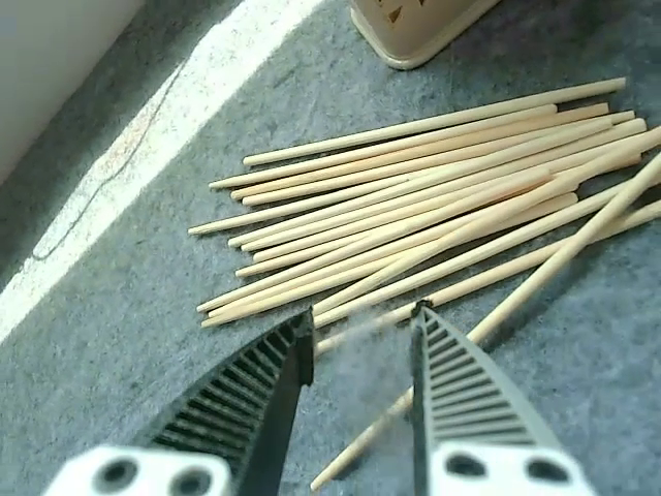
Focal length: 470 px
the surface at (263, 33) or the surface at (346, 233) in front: the surface at (346, 233)
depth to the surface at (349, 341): 22 centimetres
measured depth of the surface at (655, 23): 19 centimetres
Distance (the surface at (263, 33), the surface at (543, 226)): 23 centimetres
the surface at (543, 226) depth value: 18 centimetres
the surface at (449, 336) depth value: 12 centimetres
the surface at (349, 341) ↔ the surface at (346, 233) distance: 5 centimetres
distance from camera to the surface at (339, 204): 24 centimetres
